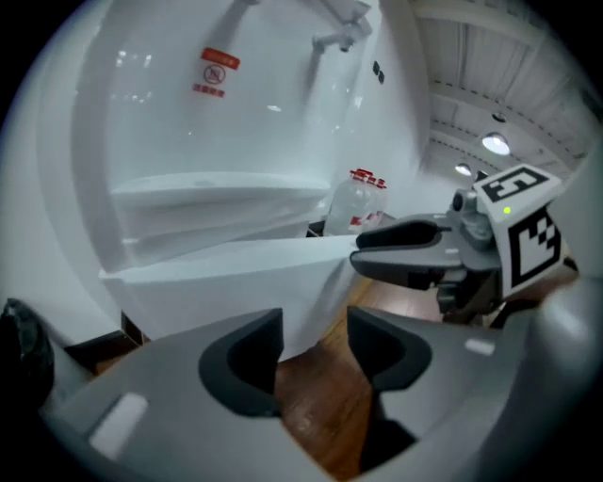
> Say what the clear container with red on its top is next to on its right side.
The clear container is next to the tips of the grey and black gripper on the right.
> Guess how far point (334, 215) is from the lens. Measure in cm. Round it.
88
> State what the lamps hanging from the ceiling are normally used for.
Lighting the room
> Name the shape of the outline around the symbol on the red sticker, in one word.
Circle
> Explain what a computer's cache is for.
A cache keeps recently or often used data close at hand so it can be reached faster.
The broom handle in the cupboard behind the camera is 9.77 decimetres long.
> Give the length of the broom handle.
9.77 decimetres
